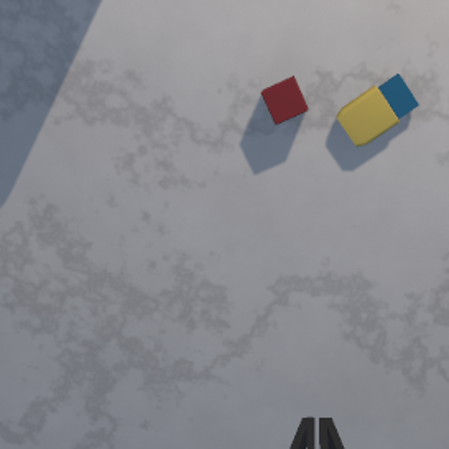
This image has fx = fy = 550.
Move the jaws to point at point (x=242, y=109): how far each way? Tell me briefly.
Answer: Shift 4.7 cm to the left and 0.8 cm up.
By how much should the gripper move forward to bring its tips level with the block? Tell me briefly.
Answer: 22.5 cm more.
sideways move needed to align with the plug? Tell me briefly.
Answer: Just about 3.8 cm to the right.
How far forward along the approach axis does point (x=249, y=102) sit relative to the gripper's fingertips? Tell me briefly.
Answer: Around 24.5 cm to go.
does the gripper's pointing line pass within 1.1 cm of the block
Yes or no?
Answer: No
Could you tell me how far to the left or right point (x=249, y=102) is from the fingers? Tell me briefly.
Answer: My estimate is 4.3 cm to the left.
How far in the gripper's pointing direction does the plug lie beyond the fingertips? Tell me briefly.
Answer: I'd say 23.4 cm.
